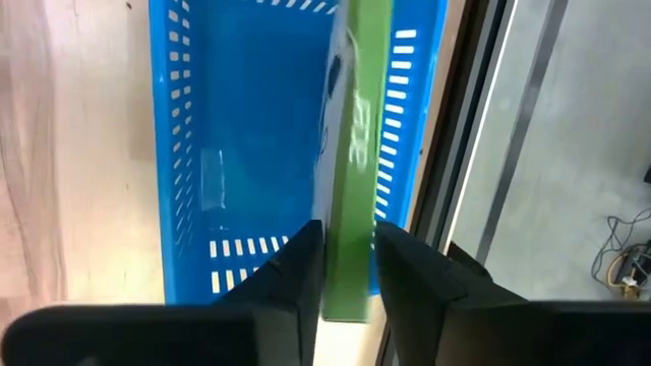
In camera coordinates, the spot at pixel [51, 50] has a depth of 13.9 centimeters.
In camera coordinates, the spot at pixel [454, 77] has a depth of 21.0 centimeters.
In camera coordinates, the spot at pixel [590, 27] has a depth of 137.3 centimeters.
